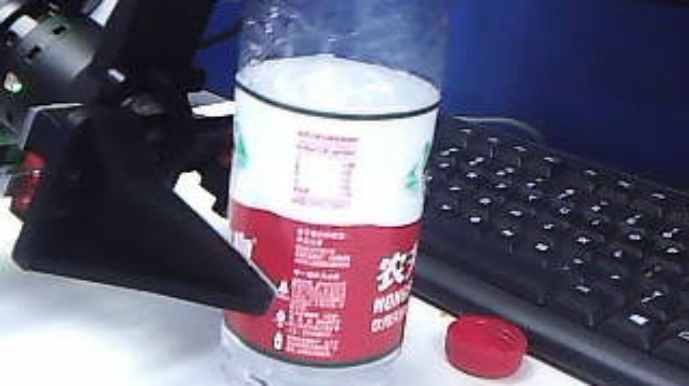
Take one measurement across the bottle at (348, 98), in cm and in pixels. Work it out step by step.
Real size: about 6.3 cm
Edges: (237, 87), (435, 108)
Apparent size = sqrt((435 - 237)^2 + (108 - 87)^2) = 199 px
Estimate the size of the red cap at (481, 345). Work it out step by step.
Real size: about 3.3 cm
Edges: (445, 339), (526, 353)
Apparent size = sqrt((526 - 445)^2 + (353 - 339)^2) = 82 px
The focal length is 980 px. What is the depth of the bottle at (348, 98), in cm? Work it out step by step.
Distance = focal length * real size / apparent size = 980 * 6.3 / 199 = 31.0 cm
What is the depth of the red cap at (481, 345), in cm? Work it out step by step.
Distance = focal length * real size / apparent size = 980 * 3.3 / 82 = 39.4 cm
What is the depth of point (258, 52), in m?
0.307
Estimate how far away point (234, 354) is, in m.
0.353
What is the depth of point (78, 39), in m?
0.370
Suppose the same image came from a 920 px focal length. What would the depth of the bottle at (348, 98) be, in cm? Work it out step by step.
Distance = focal length * real size / apparent size = 920 * 6.3 / 199 = 29.1 cm
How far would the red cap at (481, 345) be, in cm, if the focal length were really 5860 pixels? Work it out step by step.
Distance = focal length * real size / apparent size = 5860 * 3.3 / 82 = 235.8 cm
